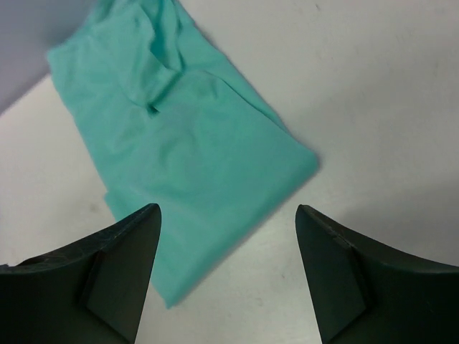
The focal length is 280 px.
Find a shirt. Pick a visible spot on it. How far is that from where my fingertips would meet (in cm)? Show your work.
Where the fingertips would meet: at (222, 206), depth ≈ 14.9 cm
Shirt: at (179, 136), depth ≈ 31.1 cm
Forward = object depth - fingertip depth = 31.1 - 14.9 = 16.2 cm
Right of the fingertips ≈ -5.0 cm
Down from the fingertips ≈ -5.7 cm
Straight-line distance = √(forward² + right² + down²) = √(16.2² + (-5.0)² + (-5.7)²) = 17.9 cm
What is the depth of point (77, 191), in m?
0.398
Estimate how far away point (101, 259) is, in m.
0.084
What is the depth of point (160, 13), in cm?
35.5
